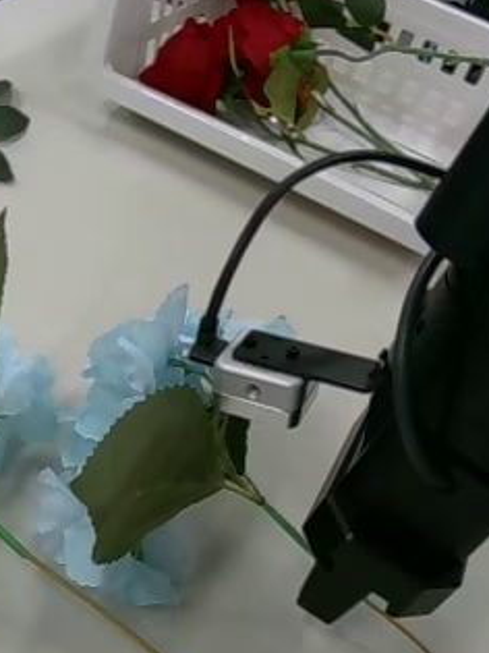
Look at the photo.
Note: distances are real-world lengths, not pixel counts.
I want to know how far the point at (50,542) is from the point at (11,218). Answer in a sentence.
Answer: Between the point at (50,542) and the point at (11,218), the distance is 0.274 meters.
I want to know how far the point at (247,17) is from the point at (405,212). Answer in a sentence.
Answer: Between the point at (247,17) and the point at (405,212), the distance is 0.228 meters.
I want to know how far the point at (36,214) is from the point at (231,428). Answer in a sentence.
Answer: Between the point at (36,214) and the point at (231,428), the distance is 0.283 meters.
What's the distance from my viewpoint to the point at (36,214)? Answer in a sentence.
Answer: In this image, the depth of the point at (36,214) is roughly 0.597 meters.
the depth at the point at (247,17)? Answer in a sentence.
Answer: The z-distance from the camera to the point at (247,17) is 0.735 meters.
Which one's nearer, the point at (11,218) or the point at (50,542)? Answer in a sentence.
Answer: In the comparison between the point at (11,218) and the point at (50,542), the closer to the camera is the point at (50,542).
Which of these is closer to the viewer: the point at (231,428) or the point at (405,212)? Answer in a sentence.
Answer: The point at (231,428) and the point at (405,212) differ in depth, and the closer of them is the point at (231,428).
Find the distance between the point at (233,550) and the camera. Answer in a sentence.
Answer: The photo places the point at (233,550) at a depth of 0.427 meters.
